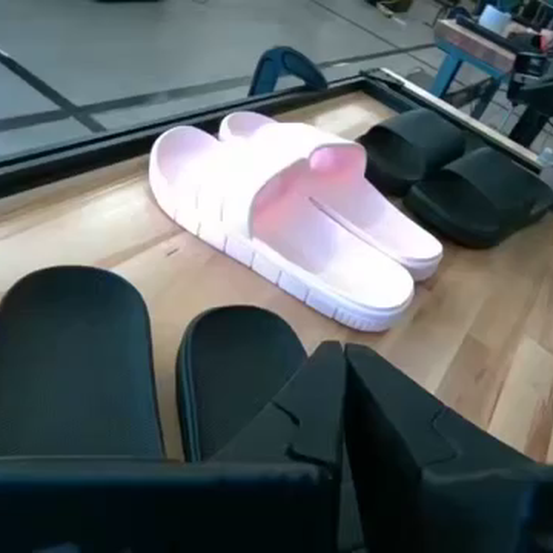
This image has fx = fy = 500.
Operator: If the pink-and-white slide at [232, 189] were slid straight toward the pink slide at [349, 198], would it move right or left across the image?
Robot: right
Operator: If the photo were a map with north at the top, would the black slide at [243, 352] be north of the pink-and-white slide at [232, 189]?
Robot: no
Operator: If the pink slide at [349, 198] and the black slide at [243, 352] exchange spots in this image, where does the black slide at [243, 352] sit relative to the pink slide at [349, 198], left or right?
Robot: right
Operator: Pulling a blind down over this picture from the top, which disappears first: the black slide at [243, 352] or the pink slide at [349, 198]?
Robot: the pink slide
